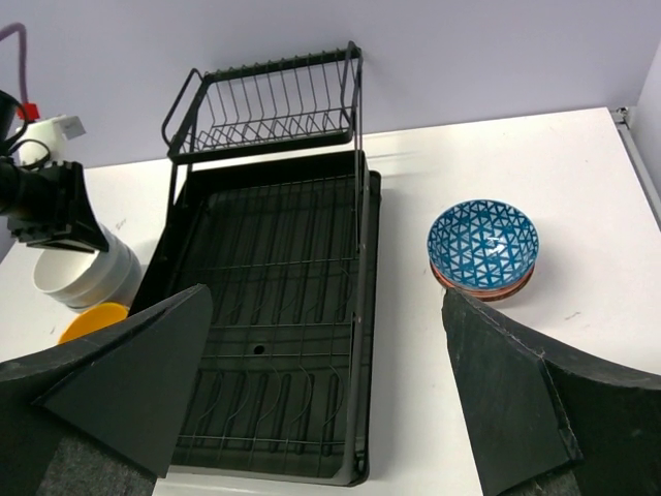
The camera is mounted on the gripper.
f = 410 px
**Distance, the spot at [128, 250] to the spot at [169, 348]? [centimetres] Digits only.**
56.6

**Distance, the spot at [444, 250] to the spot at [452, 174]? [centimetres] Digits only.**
18.9

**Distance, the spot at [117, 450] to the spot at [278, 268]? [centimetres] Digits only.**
48.6

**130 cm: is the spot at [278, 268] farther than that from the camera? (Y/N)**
N

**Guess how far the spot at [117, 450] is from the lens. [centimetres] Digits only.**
8.9

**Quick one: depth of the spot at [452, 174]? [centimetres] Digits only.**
63.3

